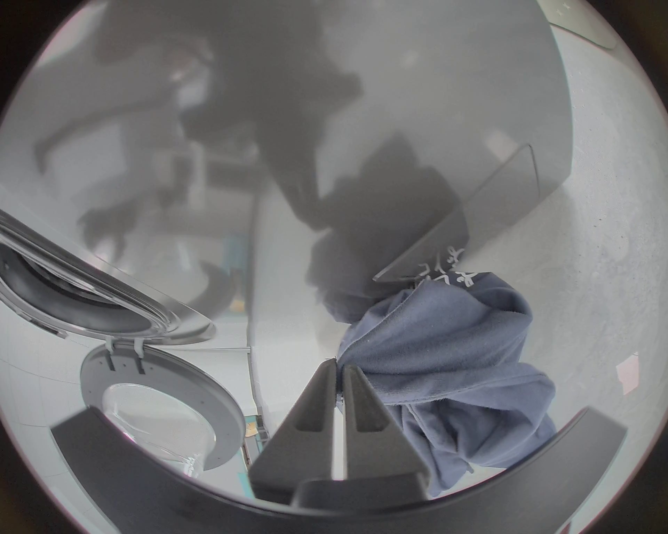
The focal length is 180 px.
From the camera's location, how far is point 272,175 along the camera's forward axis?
49mm

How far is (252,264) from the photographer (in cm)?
9.0

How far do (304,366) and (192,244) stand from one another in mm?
611

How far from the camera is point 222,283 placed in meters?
0.10

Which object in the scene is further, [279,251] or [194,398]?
[194,398]

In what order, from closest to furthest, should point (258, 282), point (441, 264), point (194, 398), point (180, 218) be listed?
point (180, 218) < point (258, 282) < point (441, 264) < point (194, 398)

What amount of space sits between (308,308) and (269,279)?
0.277ft

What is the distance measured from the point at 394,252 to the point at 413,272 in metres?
0.05

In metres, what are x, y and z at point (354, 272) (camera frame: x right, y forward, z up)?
(0.013, 0.122, -0.004)

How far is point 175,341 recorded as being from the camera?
26.5 cm

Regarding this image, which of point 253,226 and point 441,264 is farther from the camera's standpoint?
point 441,264

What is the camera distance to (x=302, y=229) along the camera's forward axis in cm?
7.4

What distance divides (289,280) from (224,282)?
0.134ft

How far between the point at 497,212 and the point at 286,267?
5.35 inches

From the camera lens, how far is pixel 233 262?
0.09 m

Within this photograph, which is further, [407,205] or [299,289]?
[299,289]

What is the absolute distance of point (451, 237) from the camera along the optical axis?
105 millimetres

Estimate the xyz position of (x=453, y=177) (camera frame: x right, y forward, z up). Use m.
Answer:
(0.047, 0.060, 0.036)

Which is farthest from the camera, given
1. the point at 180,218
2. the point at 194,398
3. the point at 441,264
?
the point at 194,398

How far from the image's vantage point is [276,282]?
113 millimetres

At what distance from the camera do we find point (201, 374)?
0.949 ft

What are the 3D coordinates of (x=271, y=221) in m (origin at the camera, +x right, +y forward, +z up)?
(-0.024, 0.066, 0.017)

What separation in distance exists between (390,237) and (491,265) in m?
0.14
